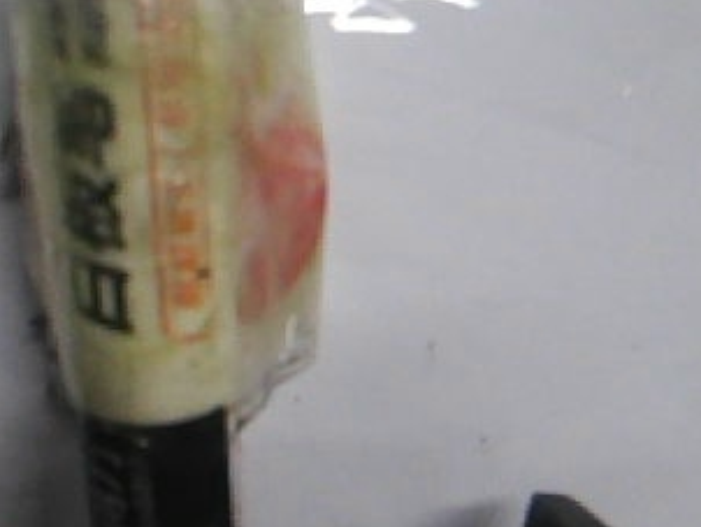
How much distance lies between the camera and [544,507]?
0.12 metres

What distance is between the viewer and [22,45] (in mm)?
90

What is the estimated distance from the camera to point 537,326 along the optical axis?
135 millimetres

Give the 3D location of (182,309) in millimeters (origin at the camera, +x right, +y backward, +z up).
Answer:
(-14, -95, -4)

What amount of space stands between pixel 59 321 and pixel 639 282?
2.71 inches

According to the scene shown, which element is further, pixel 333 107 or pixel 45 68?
pixel 333 107

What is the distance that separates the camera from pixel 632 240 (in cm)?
13.4

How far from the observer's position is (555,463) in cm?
14.1

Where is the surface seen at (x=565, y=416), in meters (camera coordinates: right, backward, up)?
(0.025, -0.140, -0.018)

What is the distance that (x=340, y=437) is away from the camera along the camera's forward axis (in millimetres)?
133

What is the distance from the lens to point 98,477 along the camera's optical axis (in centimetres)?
10.2

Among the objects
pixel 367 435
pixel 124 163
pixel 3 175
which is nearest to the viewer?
pixel 124 163

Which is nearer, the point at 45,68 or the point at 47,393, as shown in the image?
the point at 45,68

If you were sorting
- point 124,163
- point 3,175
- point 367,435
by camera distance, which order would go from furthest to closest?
point 367,435, point 3,175, point 124,163

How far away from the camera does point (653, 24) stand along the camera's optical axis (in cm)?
12.6

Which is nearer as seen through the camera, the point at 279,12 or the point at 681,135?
the point at 279,12

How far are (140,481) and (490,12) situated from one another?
0.06 meters

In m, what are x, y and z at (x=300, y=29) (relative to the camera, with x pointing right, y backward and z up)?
(-0.005, -0.108, 0.022)

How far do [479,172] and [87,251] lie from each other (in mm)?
50

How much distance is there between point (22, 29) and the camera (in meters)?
0.09

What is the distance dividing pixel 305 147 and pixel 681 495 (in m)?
0.07

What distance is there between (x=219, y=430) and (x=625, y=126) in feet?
0.19
